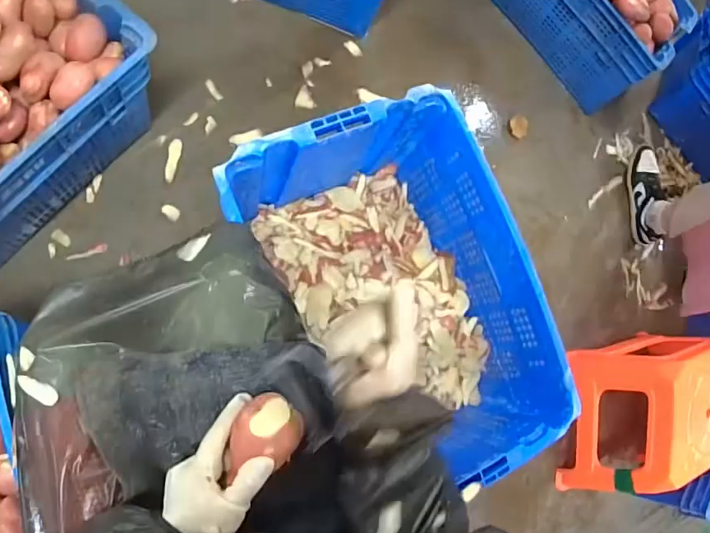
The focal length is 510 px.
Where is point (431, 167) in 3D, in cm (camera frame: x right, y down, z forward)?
(13.9, -16.9, 87.2)

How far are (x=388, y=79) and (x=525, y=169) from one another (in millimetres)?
381

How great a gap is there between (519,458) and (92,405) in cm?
56.9

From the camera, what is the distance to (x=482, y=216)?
792mm

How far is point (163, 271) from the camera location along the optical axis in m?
0.495

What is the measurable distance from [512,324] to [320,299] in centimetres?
33.5

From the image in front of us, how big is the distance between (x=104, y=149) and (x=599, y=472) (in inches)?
45.27

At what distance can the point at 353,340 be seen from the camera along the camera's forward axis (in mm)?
428

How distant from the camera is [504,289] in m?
0.806

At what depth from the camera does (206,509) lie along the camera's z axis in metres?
0.373

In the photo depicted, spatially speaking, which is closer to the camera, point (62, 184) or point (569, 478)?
point (62, 184)

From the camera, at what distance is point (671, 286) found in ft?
3.833

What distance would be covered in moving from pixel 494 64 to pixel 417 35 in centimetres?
20.7

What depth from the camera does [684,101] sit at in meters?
1.130

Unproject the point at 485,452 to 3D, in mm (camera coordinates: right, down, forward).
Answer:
(206, 282, 710)

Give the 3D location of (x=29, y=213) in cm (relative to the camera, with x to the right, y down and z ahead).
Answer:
(-54.6, -7.3, 72.1)

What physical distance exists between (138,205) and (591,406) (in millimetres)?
993

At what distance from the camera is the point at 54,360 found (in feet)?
1.374

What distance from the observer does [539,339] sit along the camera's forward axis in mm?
759
